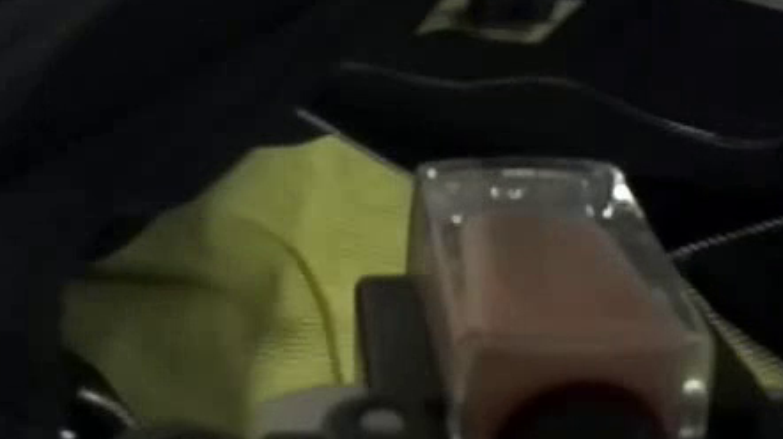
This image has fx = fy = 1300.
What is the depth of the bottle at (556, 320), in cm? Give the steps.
Actual size ≈ 2.9 cm
Edges: (430, 337), (696, 302)
Size in pixels = √((696 - 430)² + (337 - 302)²) = 268 px
Depth = focal length × actual size / size in pixels = 1300 × 2.9 / 268 = 14.1 cm
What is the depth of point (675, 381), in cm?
13.2
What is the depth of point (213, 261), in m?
0.346
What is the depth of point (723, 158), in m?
0.287
